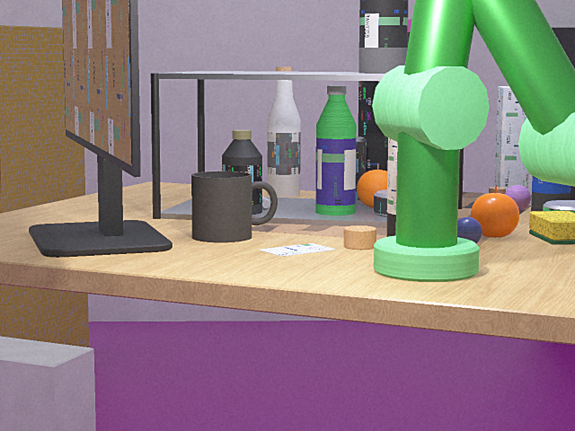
real distance the sponge seen at (553, 226) to the card seen at (296, 250) ... 0.4 meters
range the mug seen at (225, 206) to the ball seen at (469, 229) ... 0.3 meters
true distance the spot at (332, 199) to the spot at (296, 75) ... 0.2 meters
distance between the spot at (329, 221) and the spot at (321, 59) ... 2.9 meters
the spot at (315, 226) / the spot at (140, 231) distance ... 0.3 meters
the sponge seen at (553, 226) distance to camera ... 1.5 meters
the ball seen at (469, 229) z distance from camera ... 1.4 meters
